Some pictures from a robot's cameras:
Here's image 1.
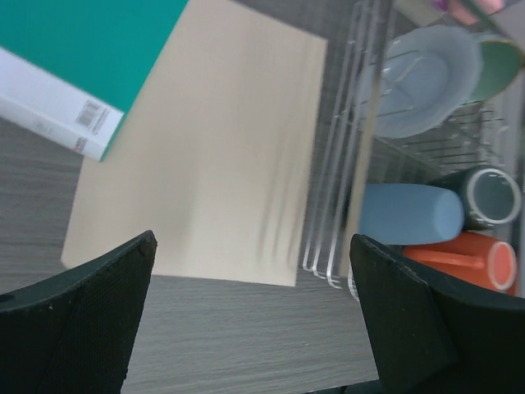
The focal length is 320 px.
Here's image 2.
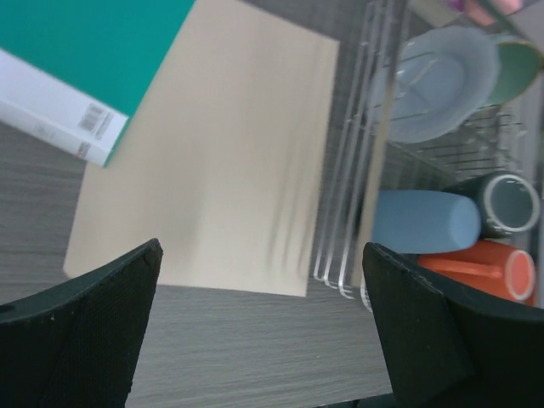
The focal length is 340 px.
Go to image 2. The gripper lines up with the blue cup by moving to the right.
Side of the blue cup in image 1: right.
